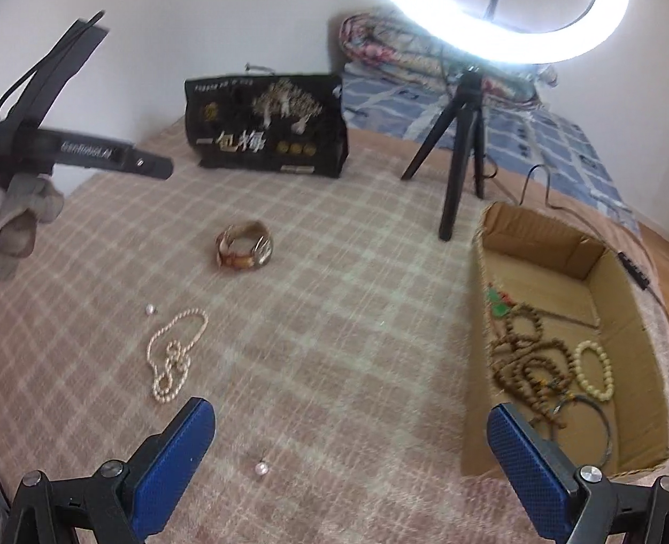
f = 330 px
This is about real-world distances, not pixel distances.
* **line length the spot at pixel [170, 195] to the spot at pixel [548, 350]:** 48.8 cm.
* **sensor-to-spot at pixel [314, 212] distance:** 38.2 cm.
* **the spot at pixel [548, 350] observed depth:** 24.7 cm.
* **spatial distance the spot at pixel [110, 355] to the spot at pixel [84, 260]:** 16.3 cm.
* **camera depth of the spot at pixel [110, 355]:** 23.8 cm.
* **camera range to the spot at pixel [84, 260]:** 32.1 cm.
